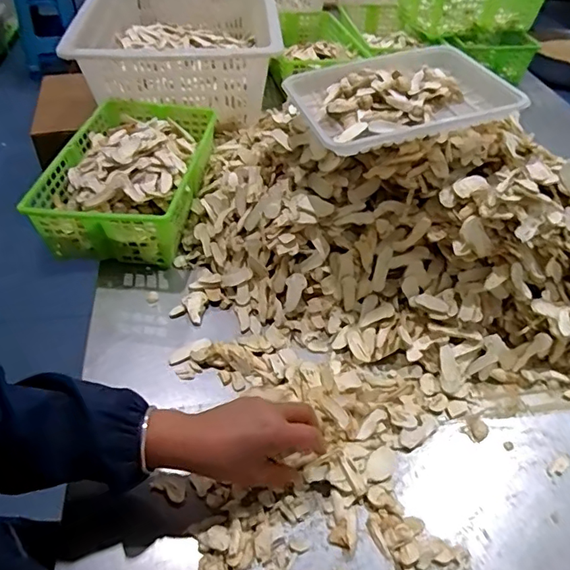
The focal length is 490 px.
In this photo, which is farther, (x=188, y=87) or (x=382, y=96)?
(x=188, y=87)

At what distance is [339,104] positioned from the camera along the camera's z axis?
63.9 centimetres

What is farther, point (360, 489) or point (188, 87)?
point (188, 87)

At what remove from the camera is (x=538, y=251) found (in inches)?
24.61

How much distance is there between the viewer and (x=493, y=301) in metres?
0.643

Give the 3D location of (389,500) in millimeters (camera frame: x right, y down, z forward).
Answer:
(107, 221, 505)

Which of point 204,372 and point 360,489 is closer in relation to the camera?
point 360,489

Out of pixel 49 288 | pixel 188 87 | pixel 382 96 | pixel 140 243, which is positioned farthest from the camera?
pixel 49 288

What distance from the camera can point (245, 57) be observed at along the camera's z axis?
957mm

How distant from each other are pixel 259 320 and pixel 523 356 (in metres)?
0.350

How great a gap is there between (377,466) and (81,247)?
0.527 metres

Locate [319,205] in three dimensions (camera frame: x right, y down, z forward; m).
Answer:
(0.049, -0.111, 0.691)

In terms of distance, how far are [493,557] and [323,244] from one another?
0.410 metres

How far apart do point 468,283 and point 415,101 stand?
0.243 meters

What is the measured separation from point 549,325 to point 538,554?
27.0 cm

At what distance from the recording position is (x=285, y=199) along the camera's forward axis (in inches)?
28.03

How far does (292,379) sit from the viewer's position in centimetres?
58.6

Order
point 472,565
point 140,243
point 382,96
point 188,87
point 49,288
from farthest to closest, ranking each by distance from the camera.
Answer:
point 49,288 > point 188,87 > point 140,243 > point 382,96 > point 472,565

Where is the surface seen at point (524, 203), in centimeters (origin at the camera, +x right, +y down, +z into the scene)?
(28.7, -9.7, 58.9)

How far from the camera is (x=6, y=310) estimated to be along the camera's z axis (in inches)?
72.48

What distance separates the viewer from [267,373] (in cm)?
60.8

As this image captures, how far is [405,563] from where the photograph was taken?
1.519ft

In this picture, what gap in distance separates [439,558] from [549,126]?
45.54 inches
